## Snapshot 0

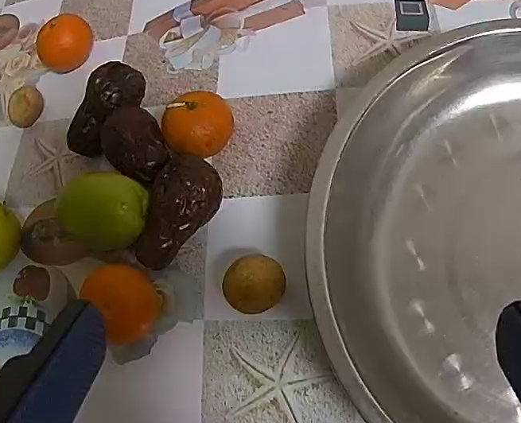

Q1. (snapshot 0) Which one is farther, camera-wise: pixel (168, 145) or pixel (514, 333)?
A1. pixel (168, 145)

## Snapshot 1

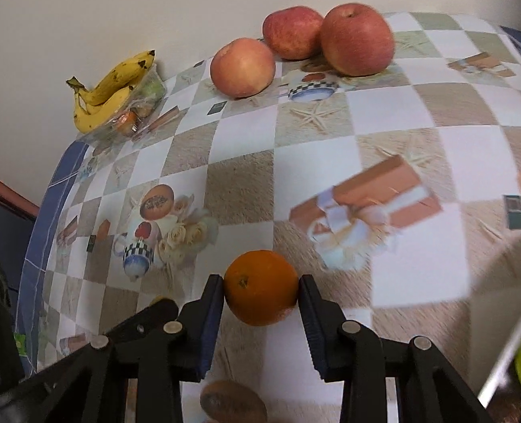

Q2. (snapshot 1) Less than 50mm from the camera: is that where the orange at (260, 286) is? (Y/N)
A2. N.

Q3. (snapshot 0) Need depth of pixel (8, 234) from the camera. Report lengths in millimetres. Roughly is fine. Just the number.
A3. 235

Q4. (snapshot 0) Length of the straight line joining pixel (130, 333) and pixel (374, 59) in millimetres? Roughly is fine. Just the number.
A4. 193

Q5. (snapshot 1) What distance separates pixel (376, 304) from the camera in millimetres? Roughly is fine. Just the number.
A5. 127

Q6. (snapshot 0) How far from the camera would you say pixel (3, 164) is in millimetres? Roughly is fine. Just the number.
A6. 283

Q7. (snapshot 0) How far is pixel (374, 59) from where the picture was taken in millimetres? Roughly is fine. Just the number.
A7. 262

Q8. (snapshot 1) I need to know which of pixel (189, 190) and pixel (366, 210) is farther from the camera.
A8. pixel (189, 190)

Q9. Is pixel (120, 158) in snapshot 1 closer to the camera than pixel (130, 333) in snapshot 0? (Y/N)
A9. N.

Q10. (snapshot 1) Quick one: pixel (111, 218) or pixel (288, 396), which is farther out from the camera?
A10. pixel (111, 218)

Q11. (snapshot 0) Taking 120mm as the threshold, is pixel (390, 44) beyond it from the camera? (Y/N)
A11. Y.

